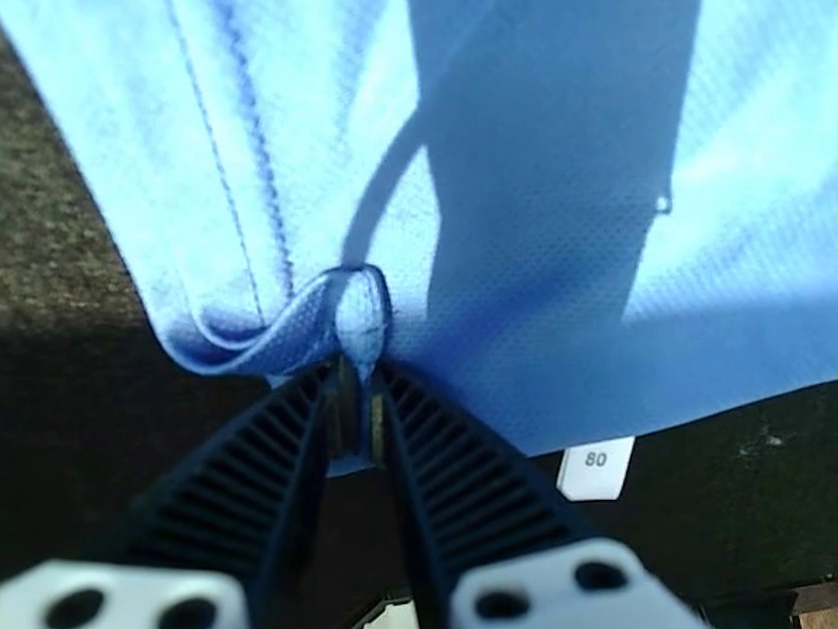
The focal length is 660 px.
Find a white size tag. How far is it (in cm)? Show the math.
Position in the image: (596, 465)
Edge pixels: (560, 471), (627, 468)
Apparent span = sqrt((627 - 560)**2 + (471 - 468)**2) = 67 px
Physical span ~ 1.8 cm
Distance = focal length * physical span / apparent span = 660 * 1.8 / 67 = 17.7 cm
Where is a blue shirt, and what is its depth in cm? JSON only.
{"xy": [551, 160], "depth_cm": 11.3}
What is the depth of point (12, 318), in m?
0.120
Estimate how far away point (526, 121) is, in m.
0.109
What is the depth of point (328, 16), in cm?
9.7
